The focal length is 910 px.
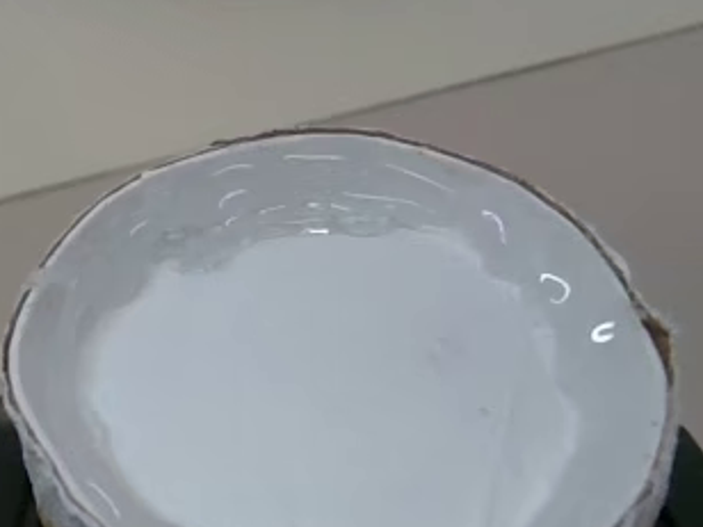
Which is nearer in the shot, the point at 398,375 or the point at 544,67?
the point at 398,375

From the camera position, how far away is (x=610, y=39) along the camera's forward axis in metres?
0.334

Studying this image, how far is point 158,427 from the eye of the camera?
0.220 feet

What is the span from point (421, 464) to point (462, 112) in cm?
23.5

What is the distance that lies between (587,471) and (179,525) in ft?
0.096

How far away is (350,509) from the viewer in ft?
0.208

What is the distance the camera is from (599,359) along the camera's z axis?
7.4 cm

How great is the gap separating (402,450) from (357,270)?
0.060 ft

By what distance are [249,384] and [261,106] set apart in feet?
0.766

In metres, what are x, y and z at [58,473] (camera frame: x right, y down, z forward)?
(-0.021, 0.015, 0.062)

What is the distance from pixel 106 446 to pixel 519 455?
0.100 feet

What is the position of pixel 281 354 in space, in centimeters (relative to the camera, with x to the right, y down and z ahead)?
(-0.6, 0.7, 7.3)

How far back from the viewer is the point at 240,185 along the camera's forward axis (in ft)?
0.274

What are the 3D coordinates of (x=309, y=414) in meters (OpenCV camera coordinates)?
(-0.003, 0.012, 0.069)

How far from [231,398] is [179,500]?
0.033 feet

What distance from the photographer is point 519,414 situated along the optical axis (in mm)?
71

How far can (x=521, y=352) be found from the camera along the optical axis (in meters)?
0.075

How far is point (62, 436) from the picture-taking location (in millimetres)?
65

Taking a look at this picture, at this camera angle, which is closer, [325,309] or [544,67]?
[325,309]

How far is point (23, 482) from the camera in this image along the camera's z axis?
0.069m
